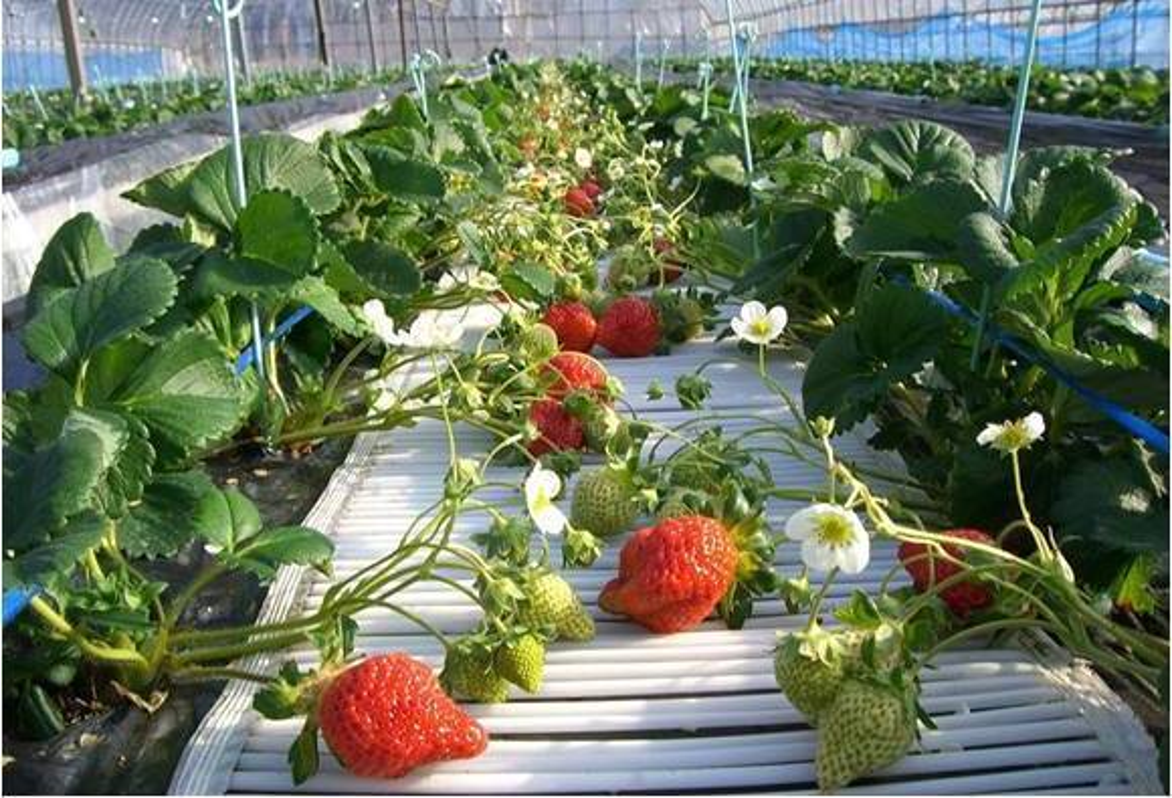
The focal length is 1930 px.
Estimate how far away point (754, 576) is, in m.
0.639
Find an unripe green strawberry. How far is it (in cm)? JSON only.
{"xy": [863, 732], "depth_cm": 54.8}
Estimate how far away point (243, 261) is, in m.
0.755
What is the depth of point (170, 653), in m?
0.631
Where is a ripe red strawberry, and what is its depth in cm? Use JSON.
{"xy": [395, 720], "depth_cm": 55.5}
